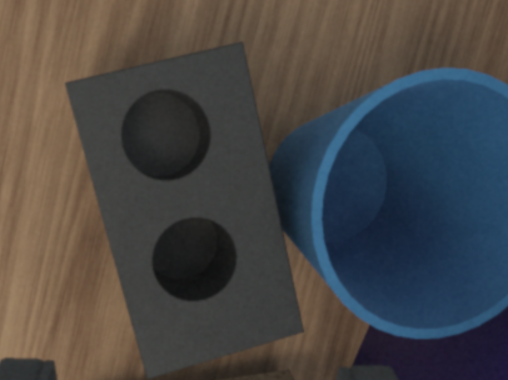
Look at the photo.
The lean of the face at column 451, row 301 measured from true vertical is 8 degrees.
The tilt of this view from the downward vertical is 17 degrees.
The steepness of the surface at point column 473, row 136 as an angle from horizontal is 82 degrees.
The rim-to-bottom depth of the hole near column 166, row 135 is 1.7 cm.
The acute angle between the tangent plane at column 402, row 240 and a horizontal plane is 81 degrees.
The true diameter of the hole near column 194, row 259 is 2.5 cm.
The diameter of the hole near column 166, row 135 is 2.5 cm.
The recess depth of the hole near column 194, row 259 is 2.7 cm.
